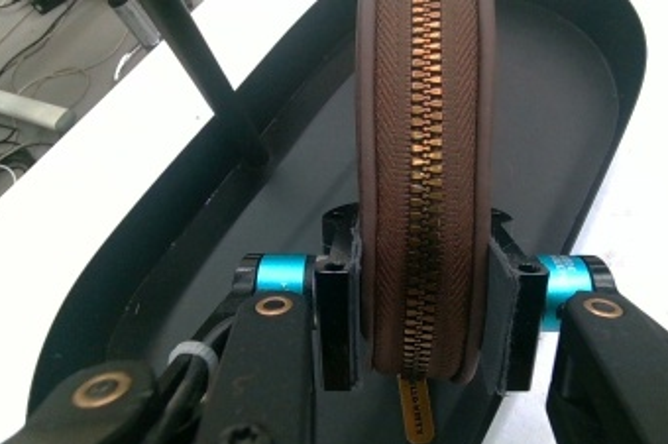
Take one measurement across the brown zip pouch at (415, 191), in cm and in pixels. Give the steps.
True span ≈ 2.5 cm
Endpoints: (360, 191), (488, 191)
Apparent span = 488 - 360 = 128 px
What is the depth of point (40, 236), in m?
0.22
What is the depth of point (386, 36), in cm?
7.7
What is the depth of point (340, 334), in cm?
8.2
